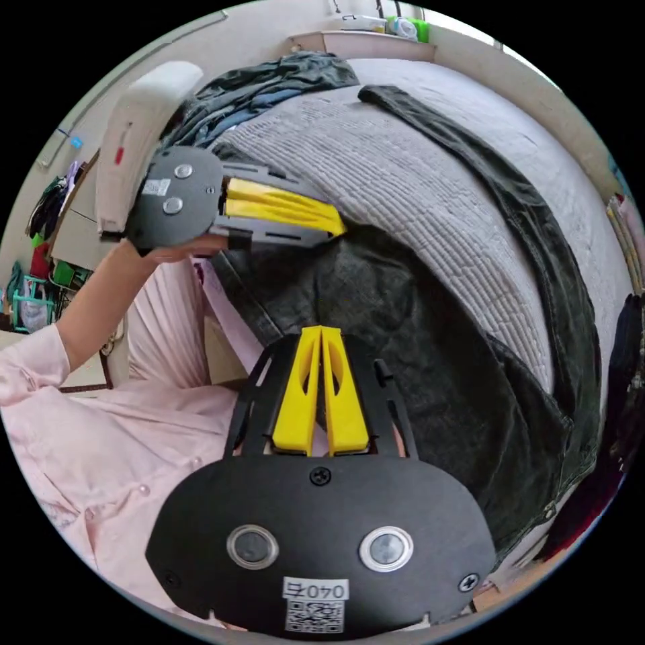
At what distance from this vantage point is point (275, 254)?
0.649ft

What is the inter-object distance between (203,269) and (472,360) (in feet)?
1.11

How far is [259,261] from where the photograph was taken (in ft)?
0.66

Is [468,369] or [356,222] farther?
[356,222]

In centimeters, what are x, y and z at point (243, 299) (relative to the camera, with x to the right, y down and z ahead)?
(-9.4, -3.5, 20.3)

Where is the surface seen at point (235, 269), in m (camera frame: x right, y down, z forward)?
(-0.110, -0.073, 0.208)

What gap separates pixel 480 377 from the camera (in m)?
0.14

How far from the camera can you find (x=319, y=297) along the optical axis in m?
0.19

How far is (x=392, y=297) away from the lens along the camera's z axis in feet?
0.57

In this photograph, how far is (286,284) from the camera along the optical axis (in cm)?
19.5

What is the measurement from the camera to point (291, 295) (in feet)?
0.63

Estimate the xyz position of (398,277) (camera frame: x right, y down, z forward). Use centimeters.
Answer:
(7.2, -5.1, 17.4)

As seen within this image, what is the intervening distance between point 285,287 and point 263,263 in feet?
0.14

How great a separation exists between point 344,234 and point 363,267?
4.4 cm

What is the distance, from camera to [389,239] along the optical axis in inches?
7.12

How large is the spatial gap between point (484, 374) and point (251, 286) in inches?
10.32

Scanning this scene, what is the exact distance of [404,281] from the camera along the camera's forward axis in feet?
0.57

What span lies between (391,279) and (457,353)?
3.81 inches

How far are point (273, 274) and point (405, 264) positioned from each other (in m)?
0.14
